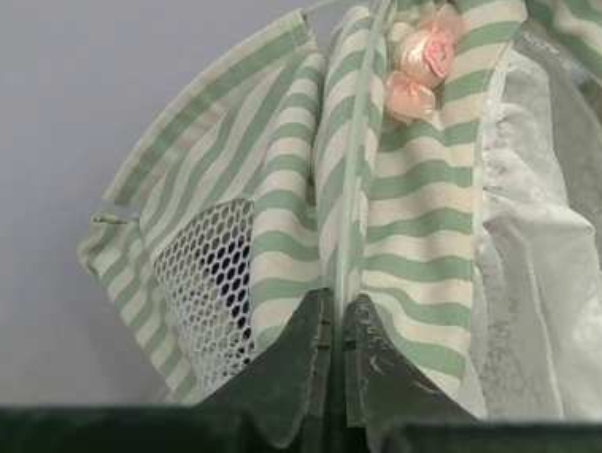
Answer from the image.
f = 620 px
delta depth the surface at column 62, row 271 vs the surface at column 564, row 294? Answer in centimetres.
Around 27.9 centimeters
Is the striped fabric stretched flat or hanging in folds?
hanging in folds
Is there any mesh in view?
Yes, there is a panel of white mesh.
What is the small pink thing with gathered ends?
a candy-shaped decoration
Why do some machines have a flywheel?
A flywheel stores spinning energy and helps keep the machine's speed steady.
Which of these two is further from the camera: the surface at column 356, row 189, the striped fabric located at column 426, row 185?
The striped fabric located at column 426, row 185
